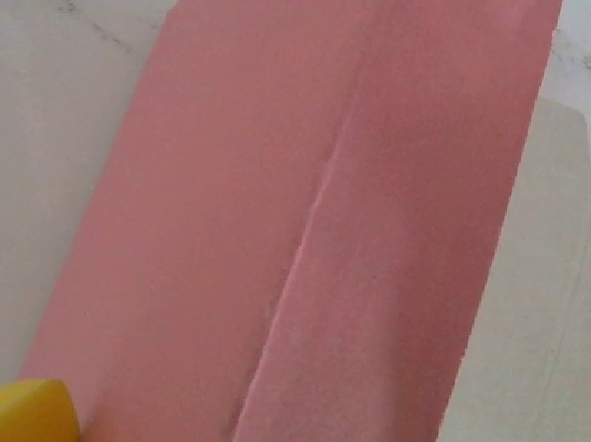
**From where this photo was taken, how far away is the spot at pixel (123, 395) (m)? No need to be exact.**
0.10

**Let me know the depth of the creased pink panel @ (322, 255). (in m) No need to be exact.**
0.07

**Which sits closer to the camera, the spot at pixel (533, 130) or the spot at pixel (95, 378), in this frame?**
spot at pixel (95, 378)

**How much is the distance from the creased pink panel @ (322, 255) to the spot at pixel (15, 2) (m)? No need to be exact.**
0.15

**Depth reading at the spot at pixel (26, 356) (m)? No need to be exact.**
0.17

